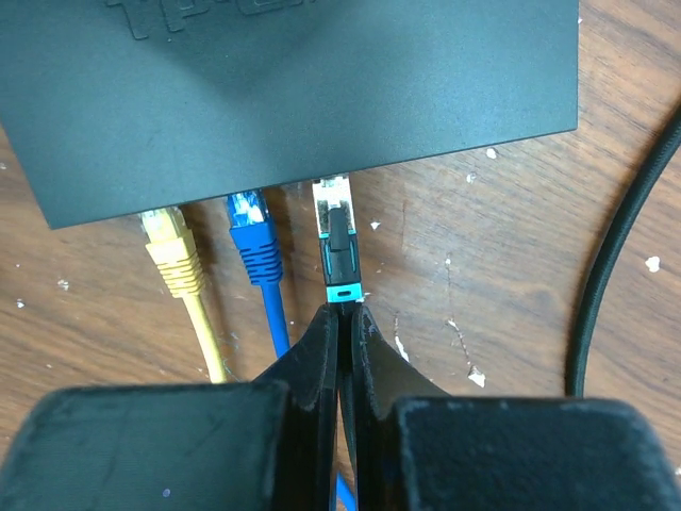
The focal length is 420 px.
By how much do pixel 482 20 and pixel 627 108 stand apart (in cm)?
6.9

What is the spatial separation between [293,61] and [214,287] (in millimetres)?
95

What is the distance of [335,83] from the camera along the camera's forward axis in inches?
4.19

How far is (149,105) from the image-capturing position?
0.107 m

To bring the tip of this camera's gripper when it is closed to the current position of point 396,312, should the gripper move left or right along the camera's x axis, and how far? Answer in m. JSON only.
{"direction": "right", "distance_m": 0.021}

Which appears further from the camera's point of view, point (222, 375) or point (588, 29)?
point (222, 375)

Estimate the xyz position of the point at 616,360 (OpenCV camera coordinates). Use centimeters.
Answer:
(11.7, 4.3, 18.1)

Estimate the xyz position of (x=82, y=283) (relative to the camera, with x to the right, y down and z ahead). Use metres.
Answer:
(-0.106, 0.009, 0.164)

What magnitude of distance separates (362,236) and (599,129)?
0.091 meters

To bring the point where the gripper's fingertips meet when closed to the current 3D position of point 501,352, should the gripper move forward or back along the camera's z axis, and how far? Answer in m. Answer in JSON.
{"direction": "forward", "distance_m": 0.030}

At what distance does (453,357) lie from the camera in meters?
0.180

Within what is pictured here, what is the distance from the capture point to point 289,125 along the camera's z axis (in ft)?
0.357

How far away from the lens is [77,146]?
11.1 cm

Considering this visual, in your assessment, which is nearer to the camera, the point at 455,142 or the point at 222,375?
the point at 455,142

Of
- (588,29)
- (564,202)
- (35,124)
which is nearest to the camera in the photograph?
(35,124)

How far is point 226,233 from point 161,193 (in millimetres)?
43

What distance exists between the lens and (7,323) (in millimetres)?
171

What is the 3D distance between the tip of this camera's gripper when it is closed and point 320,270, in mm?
22

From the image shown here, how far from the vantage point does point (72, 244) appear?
0.158m

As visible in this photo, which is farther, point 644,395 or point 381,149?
point 644,395

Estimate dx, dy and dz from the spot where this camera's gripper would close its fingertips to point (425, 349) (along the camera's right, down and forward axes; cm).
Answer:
(3.4, 1.9, 2.8)

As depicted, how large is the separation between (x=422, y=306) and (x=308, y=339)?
0.074 m

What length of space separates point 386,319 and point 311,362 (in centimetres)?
8.4

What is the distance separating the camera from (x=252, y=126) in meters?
0.109

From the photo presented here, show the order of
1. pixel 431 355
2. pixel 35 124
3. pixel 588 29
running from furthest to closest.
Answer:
1. pixel 431 355
2. pixel 588 29
3. pixel 35 124

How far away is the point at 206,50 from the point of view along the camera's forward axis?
0.102 m

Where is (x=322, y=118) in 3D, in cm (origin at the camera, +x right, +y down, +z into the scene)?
(-0.7, -3.7, 10.9)
